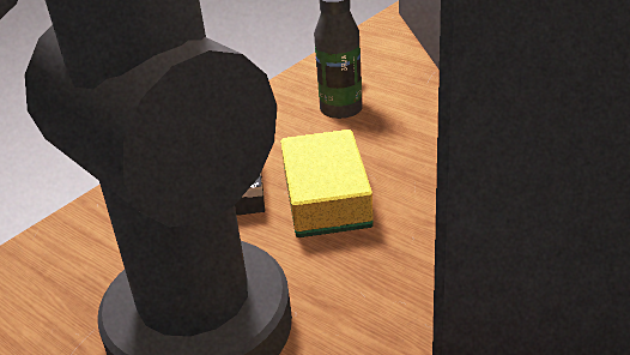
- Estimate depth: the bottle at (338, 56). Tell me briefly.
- Seen from the camera, the bottle at (338, 56) lies at a depth of 748 millimetres.
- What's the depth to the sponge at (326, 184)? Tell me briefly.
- Seen from the camera, the sponge at (326, 184) lies at a depth of 633 millimetres.
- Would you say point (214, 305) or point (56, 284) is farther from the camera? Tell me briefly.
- Measured from the camera, the farther of point (214, 305) and point (56, 284) is point (56, 284).
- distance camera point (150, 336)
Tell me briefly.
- The estimated depth of point (150, 336) from the camera is 511 millimetres.
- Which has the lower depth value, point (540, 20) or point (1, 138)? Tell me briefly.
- Checking point (540, 20) against point (1, 138), the one with less depth is point (540, 20).
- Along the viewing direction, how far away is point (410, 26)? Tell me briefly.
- Along the camera's viewing axis, point (410, 26) is 944 millimetres out.
